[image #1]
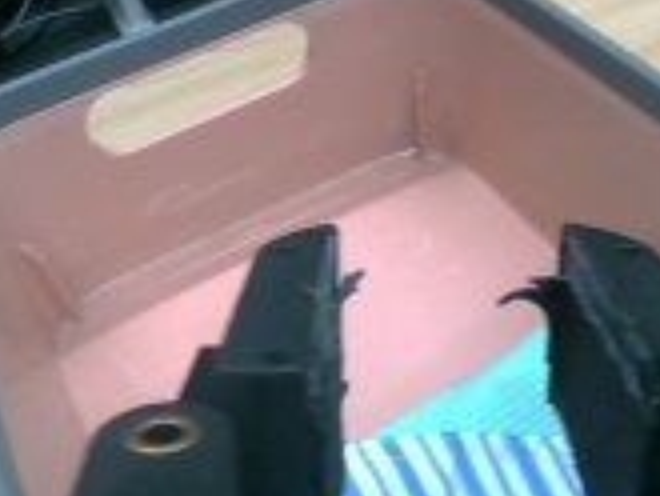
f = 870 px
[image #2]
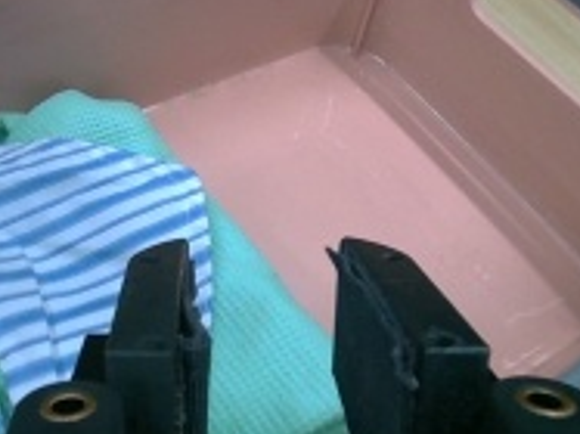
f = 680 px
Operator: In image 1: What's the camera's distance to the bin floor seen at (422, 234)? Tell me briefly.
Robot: About 328 mm from the camera.
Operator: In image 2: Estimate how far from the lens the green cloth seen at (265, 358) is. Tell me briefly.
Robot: The green cloth seen at (265, 358) sits about 201 mm away.
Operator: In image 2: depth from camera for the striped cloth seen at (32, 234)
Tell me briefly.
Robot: The camera is 213 mm from the striped cloth seen at (32, 234).
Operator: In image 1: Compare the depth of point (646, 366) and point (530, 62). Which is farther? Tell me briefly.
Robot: That would be point (530, 62).
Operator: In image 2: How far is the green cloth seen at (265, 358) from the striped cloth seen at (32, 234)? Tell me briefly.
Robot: roughly 86 mm
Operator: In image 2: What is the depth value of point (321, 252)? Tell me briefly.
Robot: Around 263 mm.
